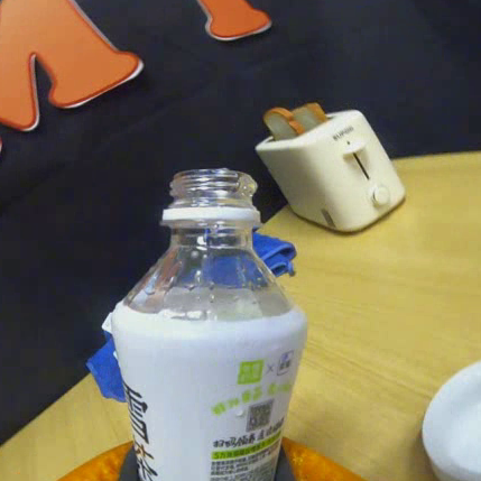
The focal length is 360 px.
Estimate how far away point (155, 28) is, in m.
0.46
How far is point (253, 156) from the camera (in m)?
0.63
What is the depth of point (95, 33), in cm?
42.5
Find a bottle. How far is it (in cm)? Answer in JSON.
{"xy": [206, 323], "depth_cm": 9.6}
